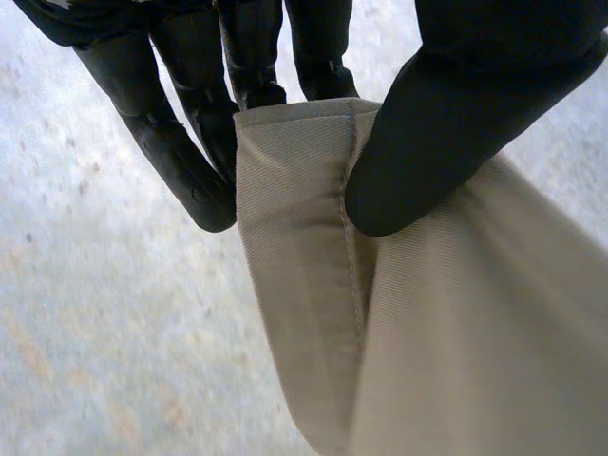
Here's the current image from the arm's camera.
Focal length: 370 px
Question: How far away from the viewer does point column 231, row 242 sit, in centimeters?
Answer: 60.2

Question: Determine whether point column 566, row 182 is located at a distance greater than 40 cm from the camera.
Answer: yes

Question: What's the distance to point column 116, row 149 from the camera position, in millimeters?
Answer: 608

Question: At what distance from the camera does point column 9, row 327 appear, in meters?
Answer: 0.506

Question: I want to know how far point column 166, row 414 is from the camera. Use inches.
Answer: 19.9

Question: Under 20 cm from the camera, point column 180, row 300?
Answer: no

